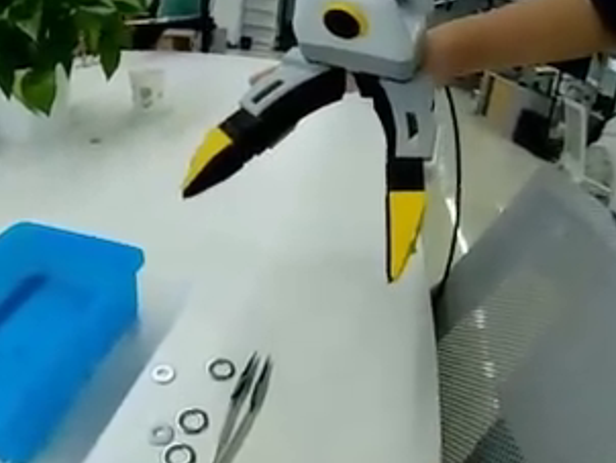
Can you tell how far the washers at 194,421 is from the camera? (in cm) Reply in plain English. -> Along the camera's viewing axis, the washers at 194,421 is 23.1 cm out.
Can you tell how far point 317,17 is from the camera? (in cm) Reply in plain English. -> Along the camera's viewing axis, point 317,17 is 23.3 cm out.
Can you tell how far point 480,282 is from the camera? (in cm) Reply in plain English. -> Along the camera's viewing axis, point 480,282 is 37.0 cm out.
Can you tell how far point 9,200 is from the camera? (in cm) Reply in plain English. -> Along the camera's viewing axis, point 9,200 is 41.7 cm out.
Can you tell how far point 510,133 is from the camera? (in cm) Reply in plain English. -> Along the camera's viewing axis, point 510,133 is 479.2 cm out.
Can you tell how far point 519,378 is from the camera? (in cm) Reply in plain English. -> Along the camera's viewing axis, point 519,378 is 27.4 cm out.
